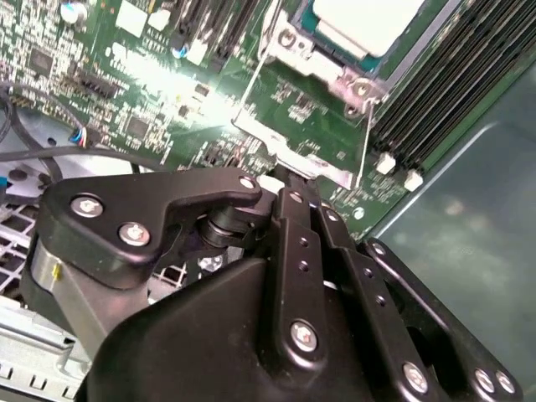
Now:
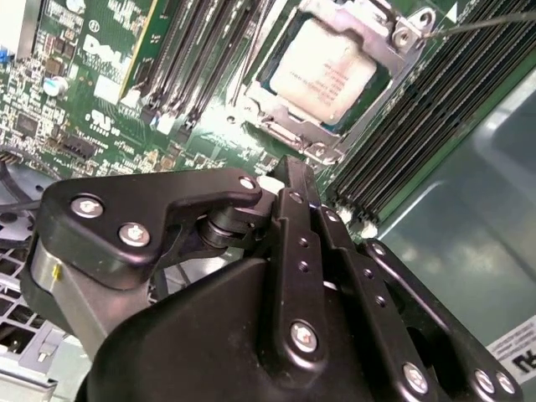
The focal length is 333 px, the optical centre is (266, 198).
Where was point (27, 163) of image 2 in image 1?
[39, 108]
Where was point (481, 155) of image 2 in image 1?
out of view
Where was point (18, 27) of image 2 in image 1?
out of view
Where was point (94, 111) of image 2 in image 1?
[115, 45]
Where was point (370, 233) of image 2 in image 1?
[414, 183]
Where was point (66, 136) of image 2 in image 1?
[84, 74]
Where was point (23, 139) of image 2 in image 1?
[36, 79]
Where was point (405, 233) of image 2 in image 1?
[454, 181]
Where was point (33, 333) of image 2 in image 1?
hidden
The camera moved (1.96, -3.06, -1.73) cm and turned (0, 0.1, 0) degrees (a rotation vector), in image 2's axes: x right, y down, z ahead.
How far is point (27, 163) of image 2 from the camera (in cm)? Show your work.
Match in image 1: (39, 108)
Lens distortion: small
With the camera's turn undone = (39, 108) rotated by (0, -0.1, 0) degrees = (38, 108)
Shift in y = 108 - 163 = -55 px
Pixels from centre = 108 - 198 = -90 px
Depth = (focal length * move down - pixels from centre * move ahead) / shift = (333 * (-3.06) - (-90) * (-1.73)) / (-55) = (-1018.98 - 155.7) / (-55) = -1174.68 / (-55) = 21.4 cm
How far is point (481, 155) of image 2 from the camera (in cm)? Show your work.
Match in image 1: out of view, so can't triangulate
Estimated depth: about 17.7 cm
